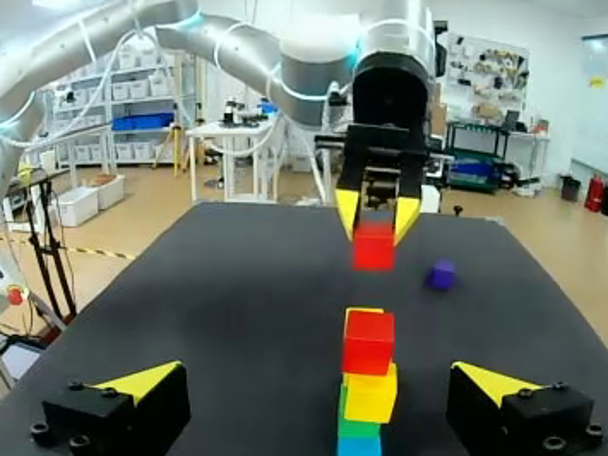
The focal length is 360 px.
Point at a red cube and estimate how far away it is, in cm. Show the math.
Pixel: (372, 330)
Edges: (366, 374), (372, 311)
Span in pixels = √((372 − 366)² + (374 − 311)²) = 63 px
Physical span ≈ 4.1 cm
Distance from the camera = focal length × physical span ÷ span in pixels = 360 × 4.1 ÷ 63 = 23.4 cm
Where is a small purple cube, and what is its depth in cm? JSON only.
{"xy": [441, 280], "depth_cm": 48.5}
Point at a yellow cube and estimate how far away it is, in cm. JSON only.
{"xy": [372, 395], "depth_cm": 20.8}
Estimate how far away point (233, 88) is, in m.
4.104
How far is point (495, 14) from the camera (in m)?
3.656
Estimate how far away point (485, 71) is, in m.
3.986
